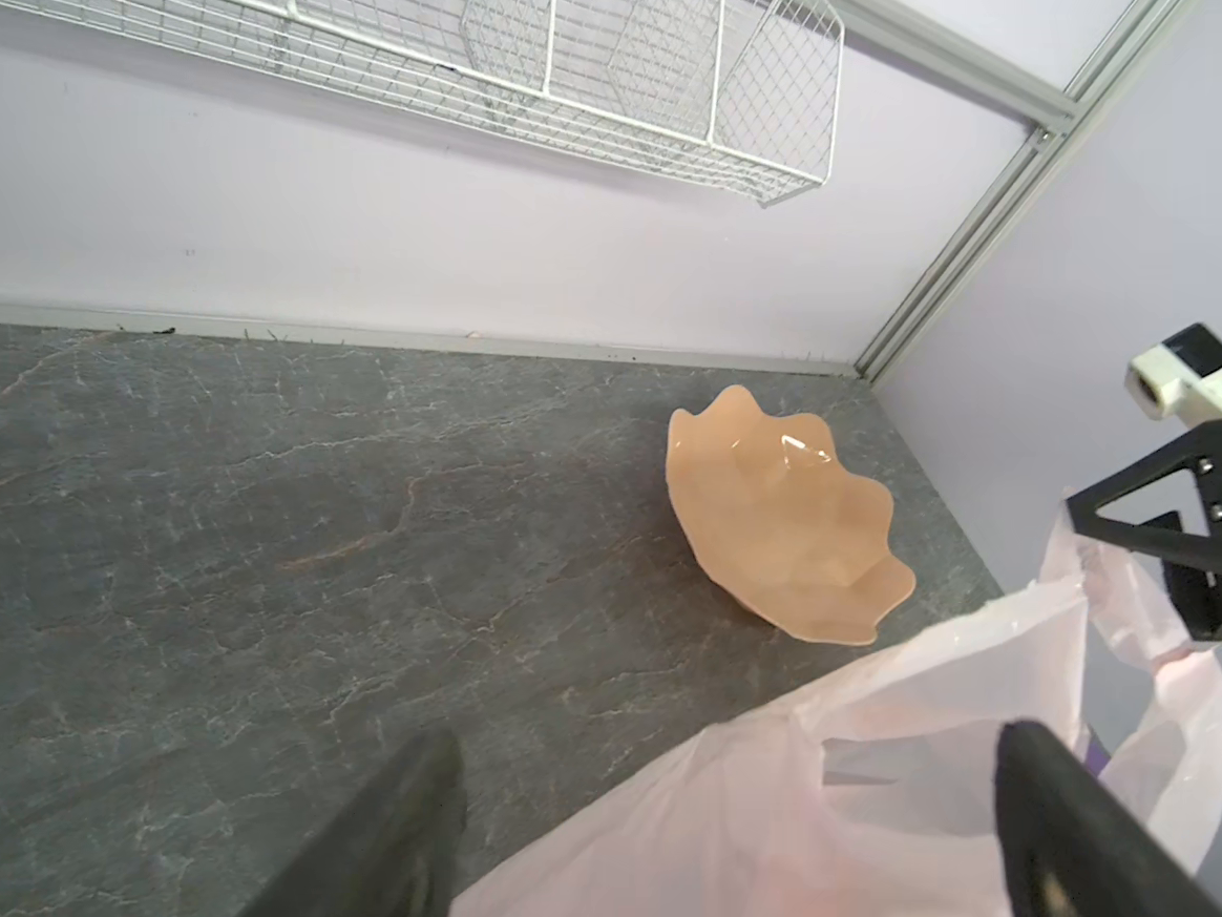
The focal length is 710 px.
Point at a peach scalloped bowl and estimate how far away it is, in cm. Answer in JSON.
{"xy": [772, 533], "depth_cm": 66.9}
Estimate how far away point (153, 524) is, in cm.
42.8
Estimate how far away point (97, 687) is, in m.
0.364
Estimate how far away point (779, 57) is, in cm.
60.3
